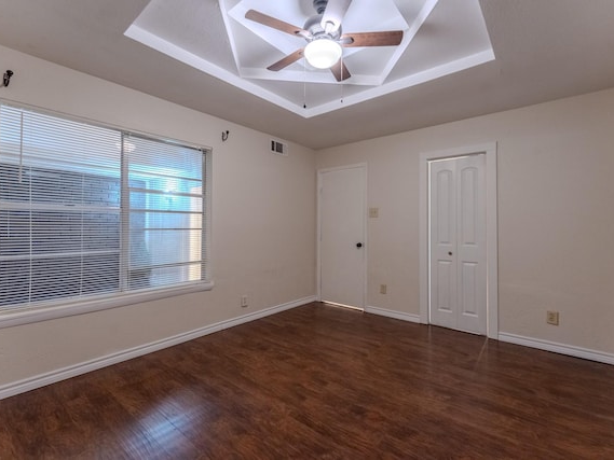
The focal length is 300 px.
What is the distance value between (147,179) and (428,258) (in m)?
3.28

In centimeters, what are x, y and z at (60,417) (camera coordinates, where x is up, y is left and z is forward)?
(-118, 155, 193)

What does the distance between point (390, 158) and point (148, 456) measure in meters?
3.79

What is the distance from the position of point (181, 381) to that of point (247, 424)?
81 centimetres

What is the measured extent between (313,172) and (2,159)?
11.6 feet

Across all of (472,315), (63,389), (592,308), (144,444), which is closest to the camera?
(144,444)

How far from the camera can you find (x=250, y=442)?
5.55 ft

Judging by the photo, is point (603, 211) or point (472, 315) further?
point (472, 315)

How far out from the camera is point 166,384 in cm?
234

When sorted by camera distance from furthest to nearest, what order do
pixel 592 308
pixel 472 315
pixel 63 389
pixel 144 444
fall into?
pixel 472 315 > pixel 592 308 > pixel 63 389 > pixel 144 444

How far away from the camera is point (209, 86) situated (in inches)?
108

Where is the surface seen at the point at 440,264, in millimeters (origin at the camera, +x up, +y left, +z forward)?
(-420, -1635, 3608)

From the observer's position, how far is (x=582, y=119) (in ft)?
8.93

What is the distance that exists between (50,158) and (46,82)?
0.58 metres

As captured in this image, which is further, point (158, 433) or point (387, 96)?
point (387, 96)

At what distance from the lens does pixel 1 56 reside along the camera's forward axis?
215cm

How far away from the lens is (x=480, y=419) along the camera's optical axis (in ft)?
6.04

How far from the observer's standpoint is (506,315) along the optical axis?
311cm

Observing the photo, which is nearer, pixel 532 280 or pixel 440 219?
pixel 532 280

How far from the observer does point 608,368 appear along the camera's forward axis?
248 cm

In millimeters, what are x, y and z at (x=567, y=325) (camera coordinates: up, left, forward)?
(-911, -2470, 2778)

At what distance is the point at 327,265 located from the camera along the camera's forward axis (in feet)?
15.5

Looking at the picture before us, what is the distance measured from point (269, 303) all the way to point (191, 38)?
10.1ft
